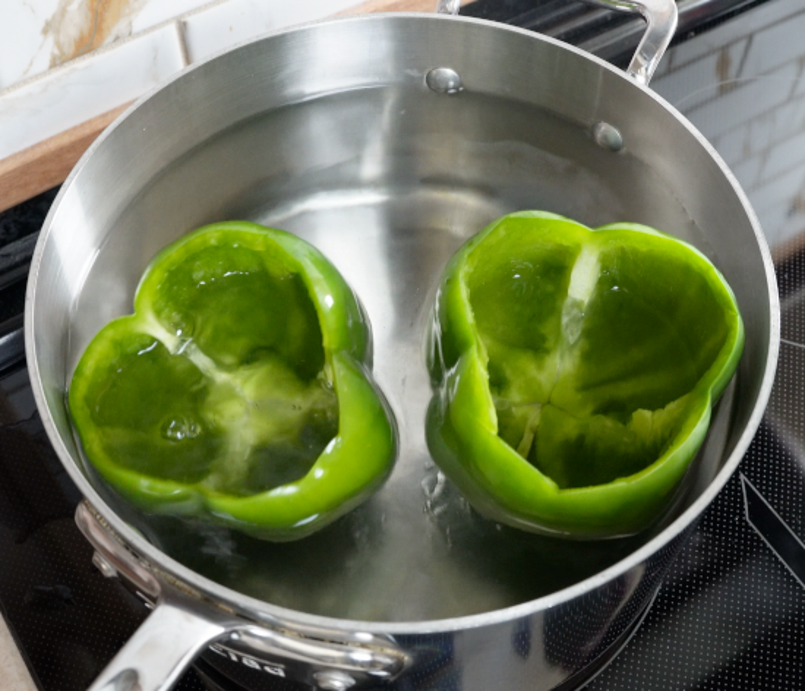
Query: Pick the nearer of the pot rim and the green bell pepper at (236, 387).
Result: The pot rim.
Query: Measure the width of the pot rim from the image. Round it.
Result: Approx. 20 cm.
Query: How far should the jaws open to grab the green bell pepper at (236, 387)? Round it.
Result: Approx. 10 cm.
